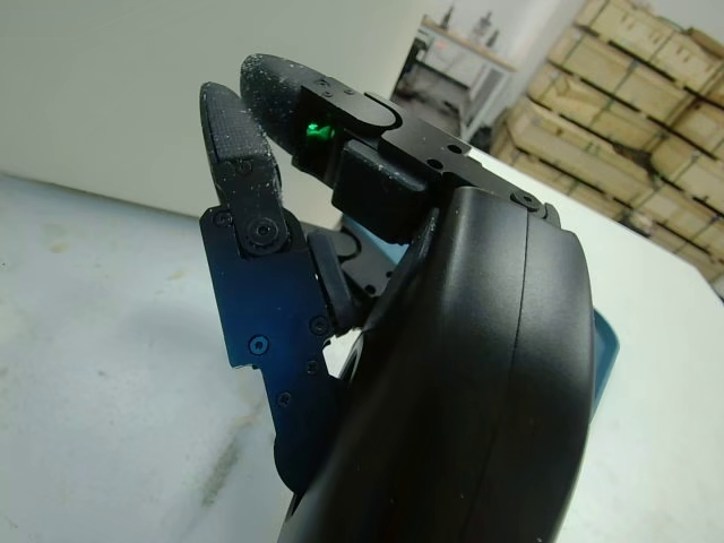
Q: Okay, the spot at pixel (x=132, y=474) versus the spot at pixel (x=267, y=258): which one's closer to the camera?
A: spot at pixel (x=267, y=258)
Q: What depth does the camera see the spot at pixel (x=248, y=221) at (cm)?
A: 7.9
Q: Pick the nearer of the spot at pixel (x=224, y=404) and the spot at pixel (x=141, y=498).
A: spot at pixel (x=141, y=498)
